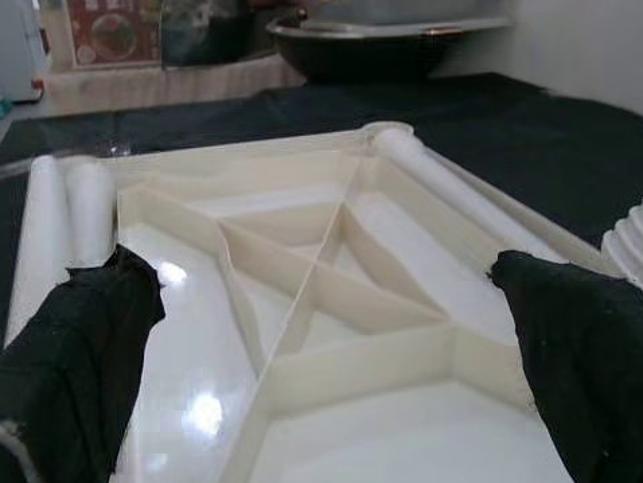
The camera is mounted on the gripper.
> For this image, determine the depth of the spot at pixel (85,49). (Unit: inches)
43.0
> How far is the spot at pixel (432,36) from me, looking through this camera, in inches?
33.7
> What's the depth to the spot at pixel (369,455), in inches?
10.1
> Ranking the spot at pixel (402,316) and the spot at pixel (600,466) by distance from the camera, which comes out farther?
spot at pixel (402,316)
